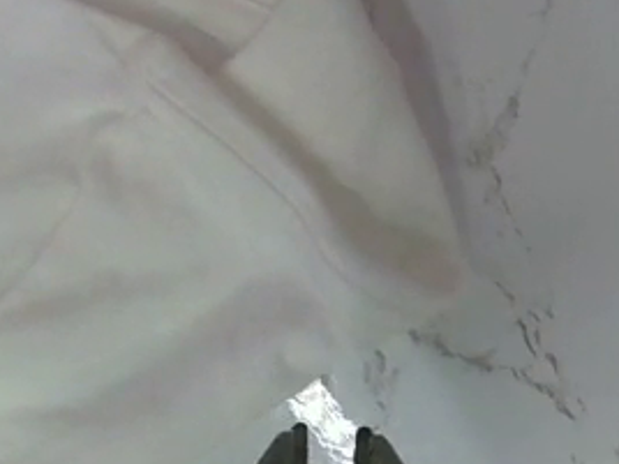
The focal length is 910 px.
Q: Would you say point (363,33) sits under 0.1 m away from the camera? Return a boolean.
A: false
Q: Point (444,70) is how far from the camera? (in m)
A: around 0.182 m
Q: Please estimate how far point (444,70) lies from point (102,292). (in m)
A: around 0.089 m
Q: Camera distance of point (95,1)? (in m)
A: around 0.203 m
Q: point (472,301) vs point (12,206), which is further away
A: point (12,206)
